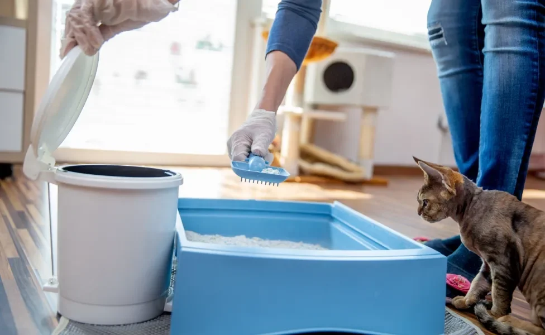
Report the point-to-point distance between the slotted scoop @ [257, 170] and the trash bin lid @ [60, 109]. I need it in metres.
approximately 0.35 metres
I want to know how far the white trash bin @ [103, 214] is from the camera. I need it in metres.
approximately 1.17 metres
Range to the latex glove @ [253, 136], in metres?
approximately 1.45 metres
What is the distance between the camera and the surface at [252, 217], in metres?
approximately 1.56 metres
From the camera, how far is the trash bin lid @ [60, 109], in metres?
approximately 1.26 metres
Looking at this photo, what's the depth of the slotted scoop @ [257, 170], in metres?
approximately 1.30 metres
How far does the camera sit from the surface at [106, 198], in metres?
approximately 1.16 metres
Which is the closer of the two, the surface at [357, 282] or the surface at [528, 109]?
the surface at [357, 282]
